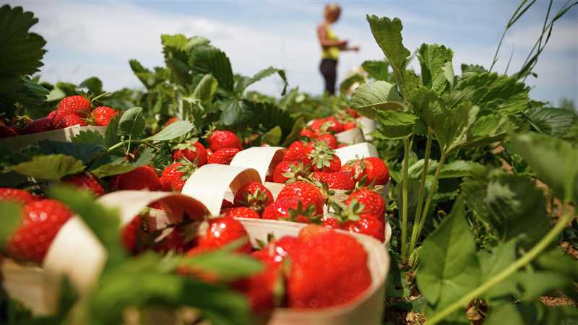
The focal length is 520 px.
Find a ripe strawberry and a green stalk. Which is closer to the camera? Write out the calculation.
Ripe strawberry: pixel (326, 269), depth ≈ 26.9 cm
Green stalk: pixel (421, 190), depth ≈ 42.0 cm
Depths: 26.9 < 42.0
Answer: ripe strawberry
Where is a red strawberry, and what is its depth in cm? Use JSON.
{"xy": [37, 230], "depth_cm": 27.6}
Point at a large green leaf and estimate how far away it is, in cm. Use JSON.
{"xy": [448, 261], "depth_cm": 30.7}
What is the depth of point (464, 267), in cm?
30.4
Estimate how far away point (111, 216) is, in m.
0.228
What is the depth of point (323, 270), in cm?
26.8
